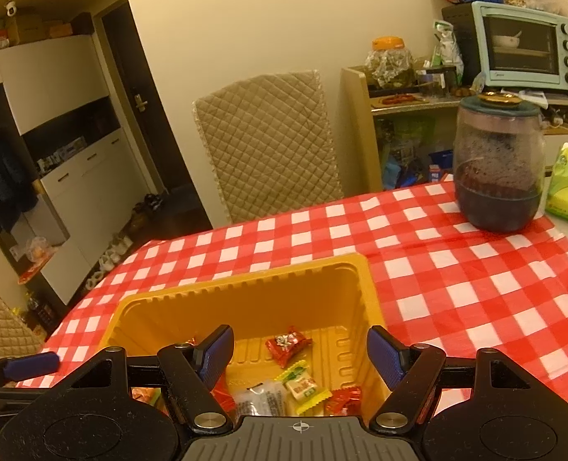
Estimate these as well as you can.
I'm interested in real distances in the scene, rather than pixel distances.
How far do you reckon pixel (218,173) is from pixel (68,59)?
Approximately 2.28 m.
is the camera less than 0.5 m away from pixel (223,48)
No.
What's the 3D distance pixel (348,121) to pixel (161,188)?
About 2.48 m.
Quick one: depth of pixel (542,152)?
0.27 m from the camera.
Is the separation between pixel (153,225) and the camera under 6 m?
Yes.
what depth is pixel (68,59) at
Around 1.89 m.
